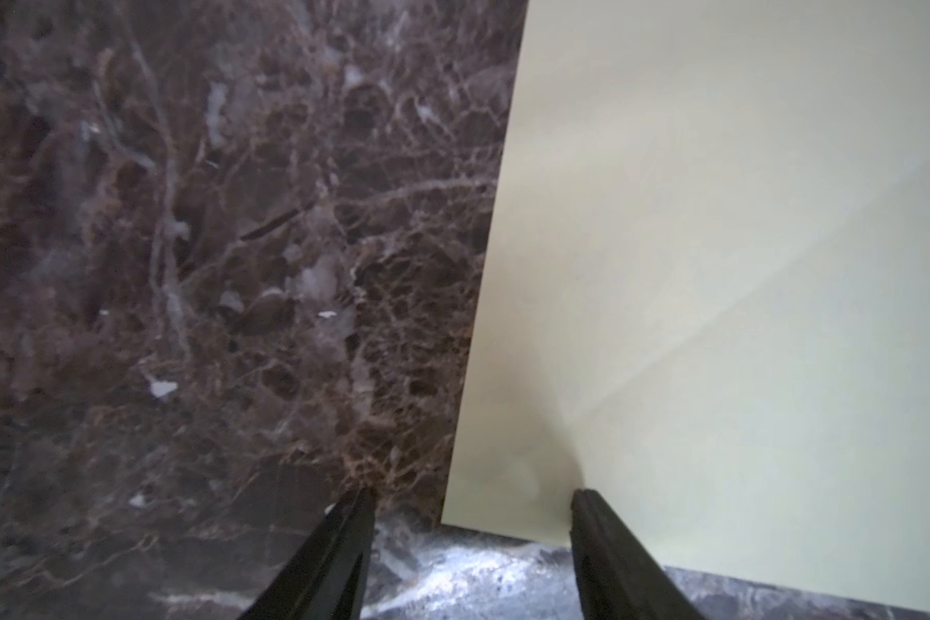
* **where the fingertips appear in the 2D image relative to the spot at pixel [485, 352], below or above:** Below.
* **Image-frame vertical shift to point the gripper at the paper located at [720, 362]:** Up.
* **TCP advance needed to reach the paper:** 0.018 m.
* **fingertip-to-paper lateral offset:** 0.070 m right.
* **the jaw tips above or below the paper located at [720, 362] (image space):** Below.
